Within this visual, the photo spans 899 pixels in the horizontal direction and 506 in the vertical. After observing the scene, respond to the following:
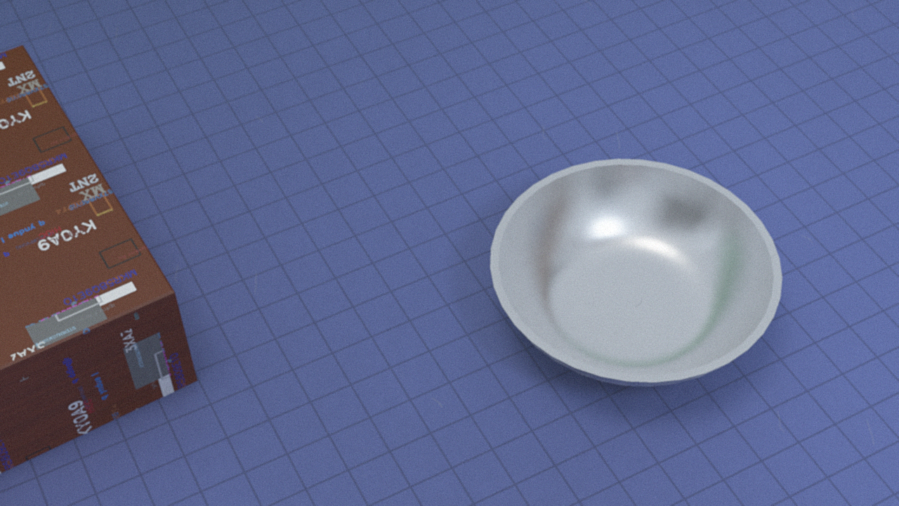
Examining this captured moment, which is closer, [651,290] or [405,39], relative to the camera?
[651,290]

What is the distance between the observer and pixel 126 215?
0.474m

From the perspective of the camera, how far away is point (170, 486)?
1.521ft

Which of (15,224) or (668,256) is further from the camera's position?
(668,256)

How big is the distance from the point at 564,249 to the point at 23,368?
20.4 centimetres

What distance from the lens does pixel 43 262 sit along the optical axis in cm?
46.0

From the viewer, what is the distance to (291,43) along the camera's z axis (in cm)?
61.2

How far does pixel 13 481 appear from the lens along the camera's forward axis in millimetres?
465

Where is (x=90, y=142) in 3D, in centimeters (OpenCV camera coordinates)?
(-15.1, -4.7, 57.2)

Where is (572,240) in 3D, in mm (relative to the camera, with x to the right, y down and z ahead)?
(48, -5, 524)

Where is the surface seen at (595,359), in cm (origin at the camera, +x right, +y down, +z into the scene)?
(5.3, 3.9, 49.1)

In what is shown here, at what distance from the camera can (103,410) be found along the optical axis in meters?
0.474

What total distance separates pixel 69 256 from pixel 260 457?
0.313 feet

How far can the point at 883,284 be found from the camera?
520 millimetres

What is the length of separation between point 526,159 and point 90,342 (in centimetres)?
20.3

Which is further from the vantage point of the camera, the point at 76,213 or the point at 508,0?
the point at 508,0

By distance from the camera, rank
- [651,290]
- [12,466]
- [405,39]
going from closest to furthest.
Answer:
[12,466] → [651,290] → [405,39]

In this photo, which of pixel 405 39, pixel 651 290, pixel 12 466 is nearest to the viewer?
pixel 12 466

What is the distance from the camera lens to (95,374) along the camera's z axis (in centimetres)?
45.8

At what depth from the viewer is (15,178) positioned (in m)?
0.486

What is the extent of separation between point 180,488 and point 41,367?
2.49 inches

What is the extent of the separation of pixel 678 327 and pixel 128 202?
225 mm

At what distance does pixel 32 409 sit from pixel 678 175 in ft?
0.822
